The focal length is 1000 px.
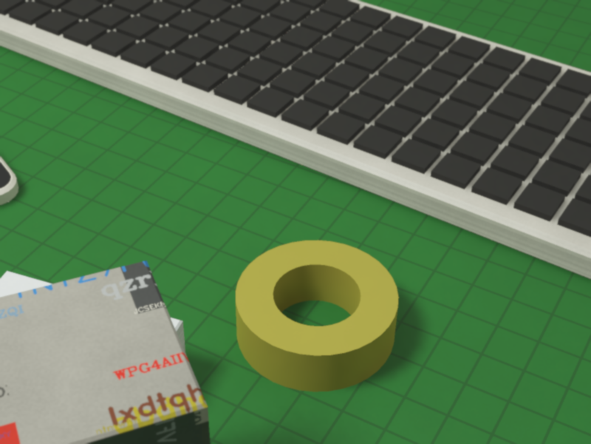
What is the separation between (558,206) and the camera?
0.407 meters

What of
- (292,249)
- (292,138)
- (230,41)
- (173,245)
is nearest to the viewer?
(292,249)

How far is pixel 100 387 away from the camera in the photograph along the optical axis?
0.791ft

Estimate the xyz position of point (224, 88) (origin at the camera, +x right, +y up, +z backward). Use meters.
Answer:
(-0.034, 0.063, -0.470)

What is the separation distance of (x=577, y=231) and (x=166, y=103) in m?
0.201

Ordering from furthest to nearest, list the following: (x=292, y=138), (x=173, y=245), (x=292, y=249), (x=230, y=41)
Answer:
(x=230, y=41), (x=292, y=138), (x=173, y=245), (x=292, y=249)

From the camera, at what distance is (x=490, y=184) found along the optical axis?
1.368 ft

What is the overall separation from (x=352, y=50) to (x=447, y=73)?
50 millimetres

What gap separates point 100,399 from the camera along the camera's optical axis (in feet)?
0.781

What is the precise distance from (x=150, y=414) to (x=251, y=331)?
0.380 ft

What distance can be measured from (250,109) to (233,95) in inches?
0.45

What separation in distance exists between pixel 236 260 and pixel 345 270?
5.3cm

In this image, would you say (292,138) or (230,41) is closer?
(292,138)

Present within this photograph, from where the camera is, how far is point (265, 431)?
340mm

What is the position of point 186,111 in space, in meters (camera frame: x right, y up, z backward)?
(-0.052, 0.052, -0.474)

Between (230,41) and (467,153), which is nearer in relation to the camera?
(467,153)

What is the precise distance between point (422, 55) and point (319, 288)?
165 millimetres

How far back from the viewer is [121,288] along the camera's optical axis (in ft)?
0.876

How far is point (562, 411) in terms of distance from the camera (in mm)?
348

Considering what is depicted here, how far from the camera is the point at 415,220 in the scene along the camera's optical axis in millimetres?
425

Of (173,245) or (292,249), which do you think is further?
(173,245)

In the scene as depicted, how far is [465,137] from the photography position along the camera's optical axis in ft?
1.452

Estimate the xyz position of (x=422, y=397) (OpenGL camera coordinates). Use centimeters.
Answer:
(4.5, -6.2, -35.2)
